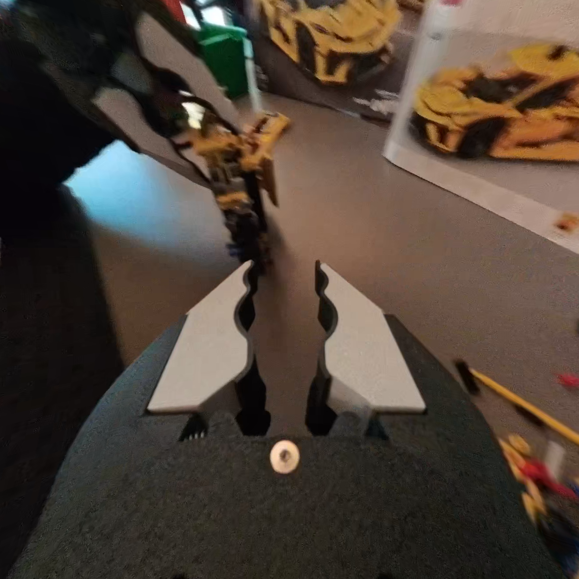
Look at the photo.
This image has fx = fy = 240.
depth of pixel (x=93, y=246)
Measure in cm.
32.6 cm.
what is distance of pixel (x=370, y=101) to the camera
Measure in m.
0.428 m.
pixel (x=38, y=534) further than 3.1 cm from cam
Yes.
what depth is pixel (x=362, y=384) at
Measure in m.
0.068 m.
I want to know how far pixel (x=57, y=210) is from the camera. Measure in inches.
13.7 in.
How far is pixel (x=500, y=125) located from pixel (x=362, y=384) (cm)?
33.3 cm.
